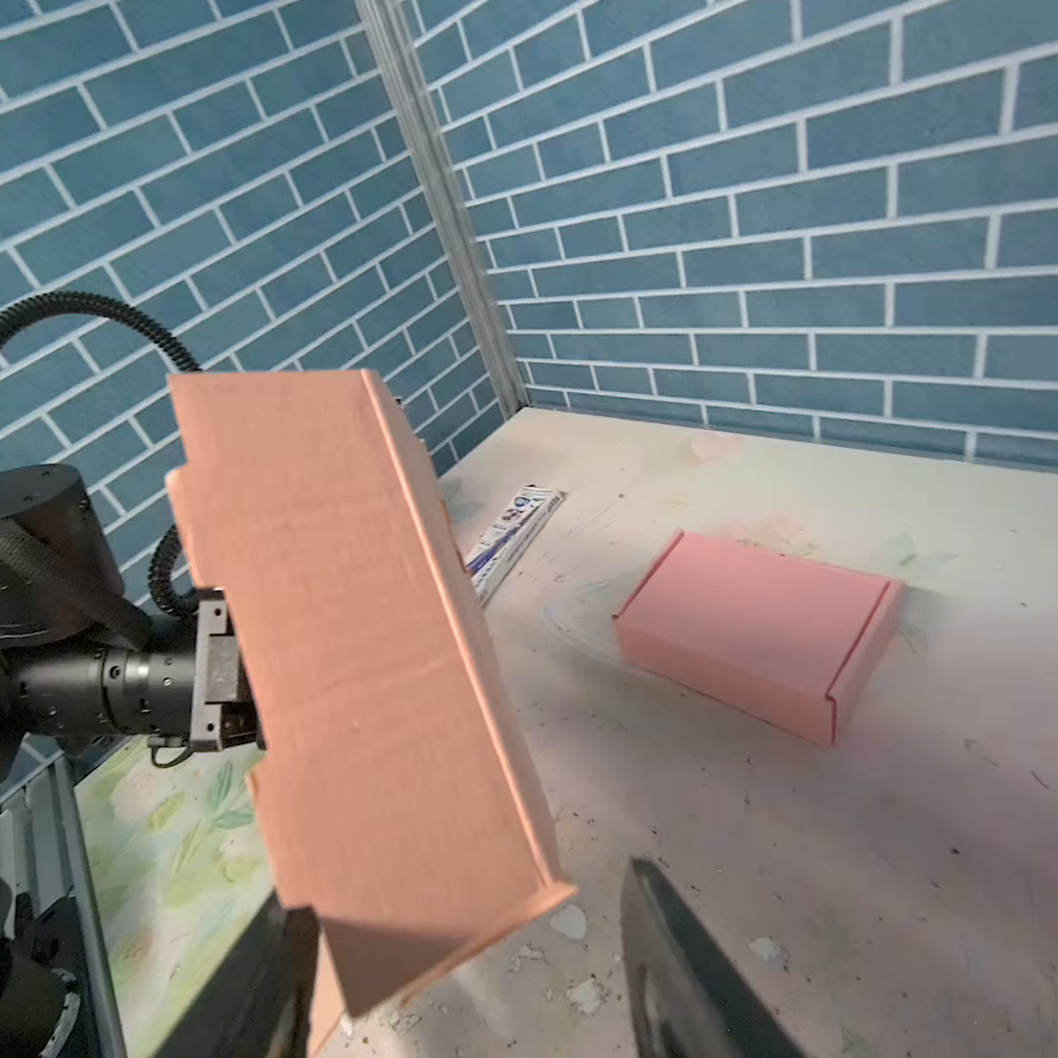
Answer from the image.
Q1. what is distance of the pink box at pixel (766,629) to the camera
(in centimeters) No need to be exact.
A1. 39 centimeters

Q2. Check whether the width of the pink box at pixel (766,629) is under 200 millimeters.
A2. yes

